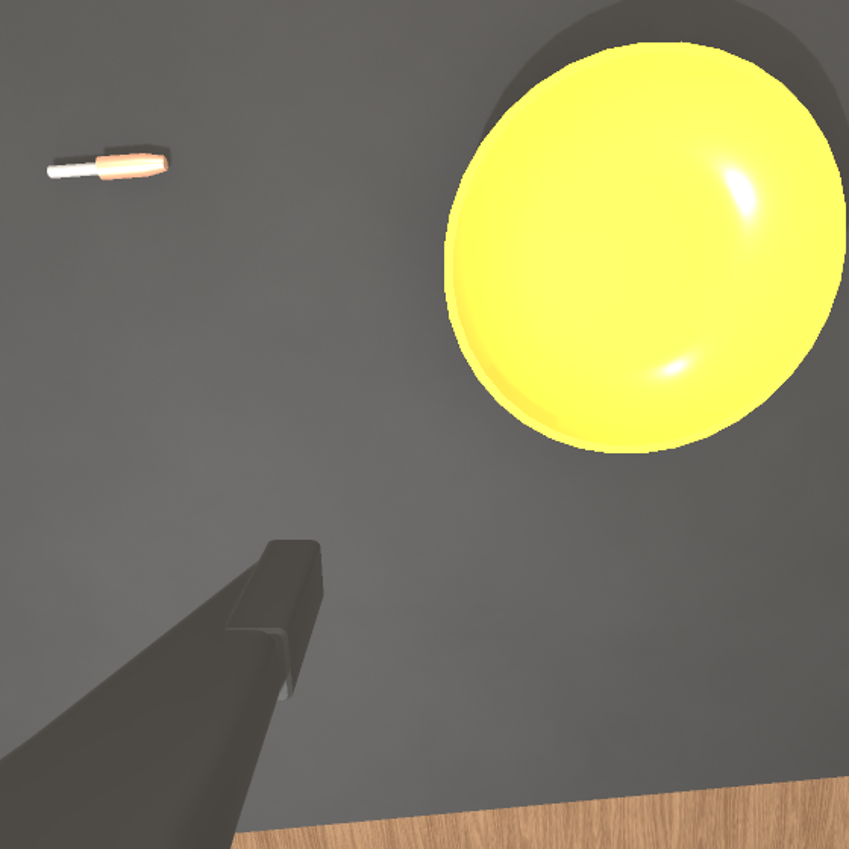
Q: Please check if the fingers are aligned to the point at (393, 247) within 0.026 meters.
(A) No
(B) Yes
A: A
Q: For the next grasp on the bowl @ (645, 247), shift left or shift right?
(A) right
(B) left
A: A
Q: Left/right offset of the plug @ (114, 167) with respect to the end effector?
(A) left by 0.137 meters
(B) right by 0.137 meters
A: A
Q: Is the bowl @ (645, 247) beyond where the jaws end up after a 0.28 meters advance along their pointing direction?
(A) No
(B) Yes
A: A
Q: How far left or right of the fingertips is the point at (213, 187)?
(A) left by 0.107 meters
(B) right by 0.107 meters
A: A
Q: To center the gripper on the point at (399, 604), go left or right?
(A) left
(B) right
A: A
